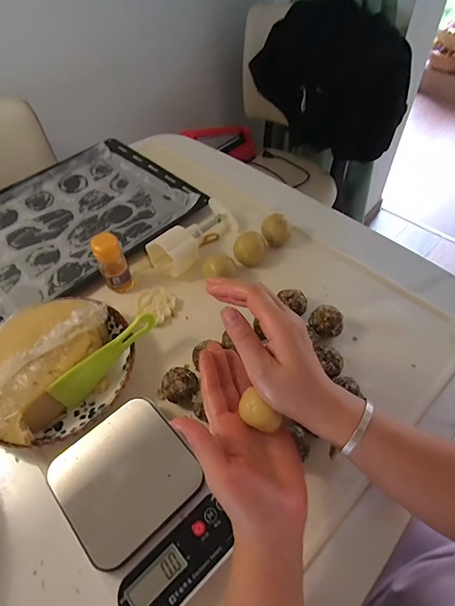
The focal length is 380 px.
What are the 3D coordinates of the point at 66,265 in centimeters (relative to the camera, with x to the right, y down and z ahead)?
(-24.9, -5.7, 58.5)

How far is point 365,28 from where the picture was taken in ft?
3.081

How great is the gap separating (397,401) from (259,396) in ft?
0.690

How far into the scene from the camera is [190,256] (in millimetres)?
543

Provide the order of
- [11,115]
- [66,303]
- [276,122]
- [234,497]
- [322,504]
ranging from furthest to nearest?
[276,122]
[11,115]
[66,303]
[322,504]
[234,497]

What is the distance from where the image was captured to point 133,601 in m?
0.319

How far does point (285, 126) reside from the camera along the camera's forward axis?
1195 millimetres

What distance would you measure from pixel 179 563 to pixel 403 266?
48.7 cm

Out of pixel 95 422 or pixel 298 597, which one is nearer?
pixel 298 597

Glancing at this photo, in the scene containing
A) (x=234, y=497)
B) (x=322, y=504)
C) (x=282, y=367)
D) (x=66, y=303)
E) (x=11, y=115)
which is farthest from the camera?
(x=11, y=115)

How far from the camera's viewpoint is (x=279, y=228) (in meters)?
0.567

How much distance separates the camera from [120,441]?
38.4 cm

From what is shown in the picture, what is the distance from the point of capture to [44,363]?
1.345 ft

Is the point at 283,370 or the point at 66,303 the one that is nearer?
the point at 283,370

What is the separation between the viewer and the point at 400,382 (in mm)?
453

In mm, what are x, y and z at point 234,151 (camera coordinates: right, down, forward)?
(24, -482, 1204)

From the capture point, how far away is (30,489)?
394 millimetres

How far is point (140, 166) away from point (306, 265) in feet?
1.237

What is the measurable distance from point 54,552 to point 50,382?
0.160 metres

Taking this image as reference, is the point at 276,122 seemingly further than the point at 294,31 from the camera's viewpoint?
Yes

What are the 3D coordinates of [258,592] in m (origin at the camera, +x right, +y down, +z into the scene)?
(0.022, 0.201, 0.263)

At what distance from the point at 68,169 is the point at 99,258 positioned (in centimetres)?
33.5

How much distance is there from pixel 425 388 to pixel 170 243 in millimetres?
369
